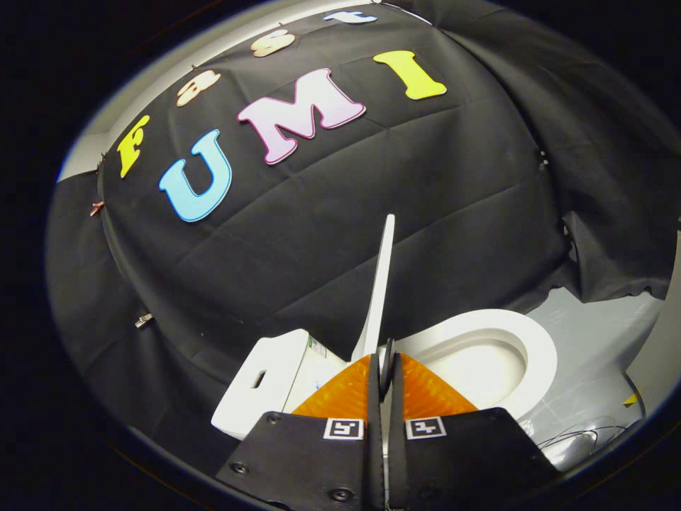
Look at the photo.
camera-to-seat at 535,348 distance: 11.2 inches
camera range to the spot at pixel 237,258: 29.8 inches
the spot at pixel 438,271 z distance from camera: 29.5 inches
